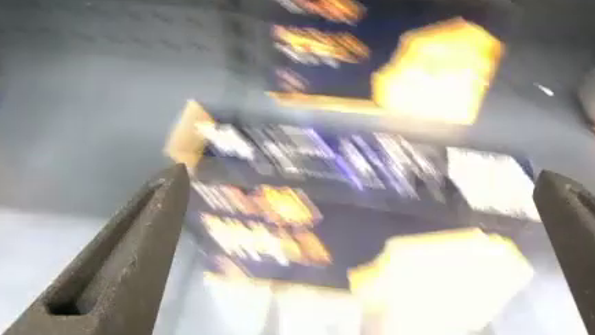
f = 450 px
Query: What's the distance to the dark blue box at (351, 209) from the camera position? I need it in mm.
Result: The dark blue box at (351, 209) sits about 229 millimetres away.
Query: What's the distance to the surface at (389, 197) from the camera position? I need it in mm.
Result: The surface at (389, 197) sits about 218 millimetres away.
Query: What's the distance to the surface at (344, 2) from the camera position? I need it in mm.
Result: The surface at (344, 2) sits about 340 millimetres away.
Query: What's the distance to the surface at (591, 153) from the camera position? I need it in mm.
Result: The surface at (591, 153) sits about 380 millimetres away.
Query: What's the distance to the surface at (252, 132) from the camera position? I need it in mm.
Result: The surface at (252, 132) sits about 235 millimetres away.
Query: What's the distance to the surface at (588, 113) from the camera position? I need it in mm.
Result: The surface at (588, 113) sits about 393 millimetres away.
